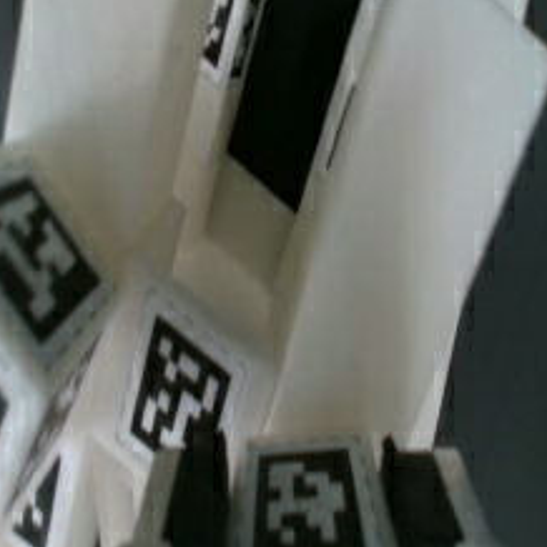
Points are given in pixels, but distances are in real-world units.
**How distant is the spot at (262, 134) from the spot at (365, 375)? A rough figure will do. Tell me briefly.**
Roughly 11 cm in a straight line.

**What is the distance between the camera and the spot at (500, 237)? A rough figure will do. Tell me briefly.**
Roughly 18 cm from the viewpoint.

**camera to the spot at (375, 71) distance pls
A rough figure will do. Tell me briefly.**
8 cm or so.

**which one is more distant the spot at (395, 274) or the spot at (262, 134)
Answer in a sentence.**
The spot at (262, 134) is more distant.

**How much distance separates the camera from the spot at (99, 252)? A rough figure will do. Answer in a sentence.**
It's roughly 9 cm from the lens.

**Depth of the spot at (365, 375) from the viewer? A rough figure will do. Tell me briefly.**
Around 9 cm.

